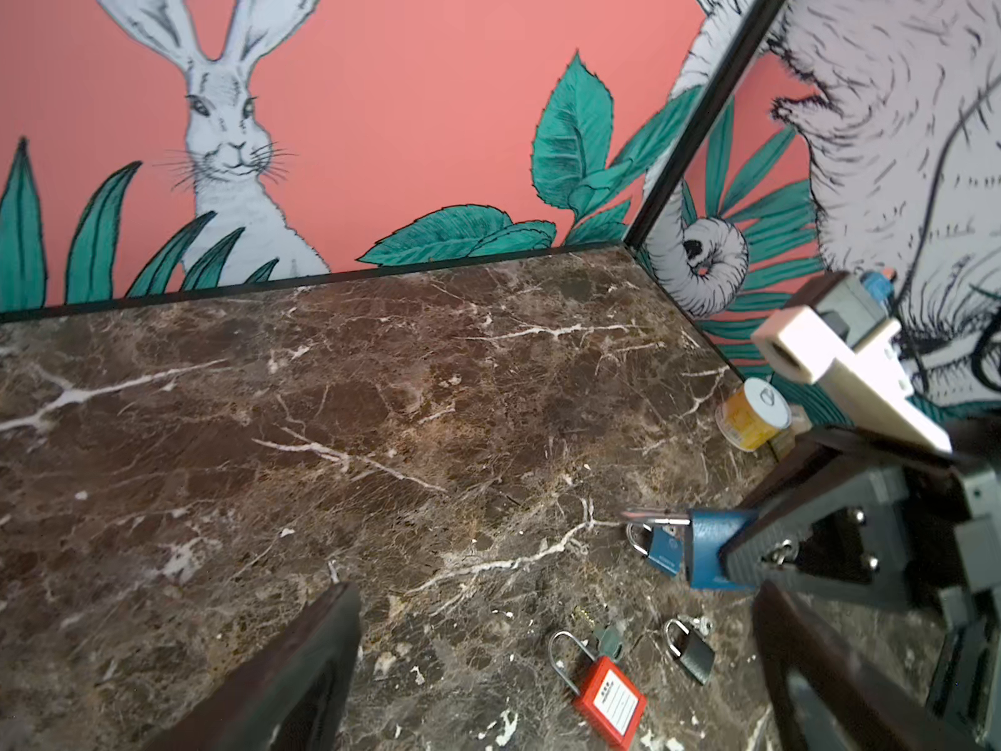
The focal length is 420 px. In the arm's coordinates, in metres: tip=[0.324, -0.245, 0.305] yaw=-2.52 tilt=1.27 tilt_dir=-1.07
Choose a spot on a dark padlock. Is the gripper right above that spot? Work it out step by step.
Dark padlock: at (696, 655)
Spot straight below the gripper: (397, 743)
Offset right in the picture ≈ 0.248 m
Offset up in the picture ≈ 0.060 m
Picture right, in the arm's axes = (cos(yaw), sin(yaw)) = (cos(-2.52), sin(-2.52)) = (-0.813, -0.582)
Picture up, in the arm's axes = (-sin(yaw), cos(yaw)) = (0.582, -0.813)
Move = offset right × picture right + offset up × picture up = 0.248 × (-0.813, -0.582) + 0.060 × (0.582, -0.813) = (-0.167, -0.193) m
Target = tip + move = (0.324, -0.245) + (-0.167, -0.193) = (0.157, -0.438) m
Distance to move = √((-0.167)² + (-0.193)²) = 0.255 m
Lined up (within 0.02 m)? 0.255 ≥ 0.02, so no
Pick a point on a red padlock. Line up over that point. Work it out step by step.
Red padlock: at (609, 702)
Spot straight below the gripper: (397, 743)
Offset right in the picture ≈ 0.152 m
Offset up in the picture ≈ 0.024 m
Picture right, in the arm's axes = (cos(yaw), sin(yaw)) = (cos(-2.52), sin(-2.52)) = (-0.813, -0.582)
Picture up, in the arm's axes = (-sin(yaw), cos(yaw)) = (0.582, -0.813)
Move = offset right × picture right + offset up × picture up = 0.152 × (-0.813, -0.582) + 0.024 × (0.582, -0.813) = (-0.110, -0.108) m
Target = tip + move = (0.324, -0.245) + (-0.110, -0.108) = (0.214, -0.353) m
Distance to move = √((-0.110)² + (-0.108)²) = 0.154 m
Lined up to begin with (within 0.02 m)? 0.154 ≥ 0.02, so no
